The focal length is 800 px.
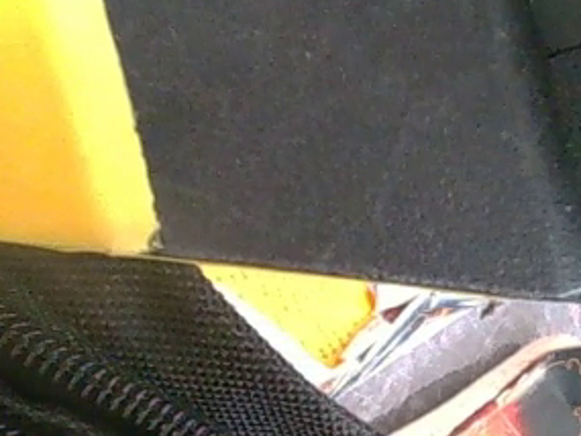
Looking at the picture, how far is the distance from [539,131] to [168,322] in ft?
0.16

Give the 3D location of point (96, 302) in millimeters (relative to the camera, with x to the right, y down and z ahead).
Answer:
(-23, 10, 94)

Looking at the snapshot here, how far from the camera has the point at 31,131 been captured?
0.213ft

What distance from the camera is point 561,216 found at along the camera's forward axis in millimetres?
62

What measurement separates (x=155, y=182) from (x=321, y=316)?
23.7 centimetres

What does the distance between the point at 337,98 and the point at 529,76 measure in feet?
0.05

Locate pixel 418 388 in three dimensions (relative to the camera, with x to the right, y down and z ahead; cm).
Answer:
(5.5, 7.2, 33.6)

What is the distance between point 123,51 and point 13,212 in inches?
0.70

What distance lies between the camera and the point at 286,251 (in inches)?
2.41

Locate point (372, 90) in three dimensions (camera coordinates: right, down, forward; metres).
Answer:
(0.006, -0.009, 0.061)

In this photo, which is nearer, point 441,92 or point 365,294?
point 441,92

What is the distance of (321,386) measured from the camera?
276 mm

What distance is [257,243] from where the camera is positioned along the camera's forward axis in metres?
0.06

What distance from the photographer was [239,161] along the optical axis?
0.06 metres

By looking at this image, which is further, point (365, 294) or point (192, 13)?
point (365, 294)

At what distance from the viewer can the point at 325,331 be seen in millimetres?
292

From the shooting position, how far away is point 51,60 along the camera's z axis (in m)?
0.06

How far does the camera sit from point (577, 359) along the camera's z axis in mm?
361

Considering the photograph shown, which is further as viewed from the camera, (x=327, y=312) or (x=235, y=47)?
(x=327, y=312)
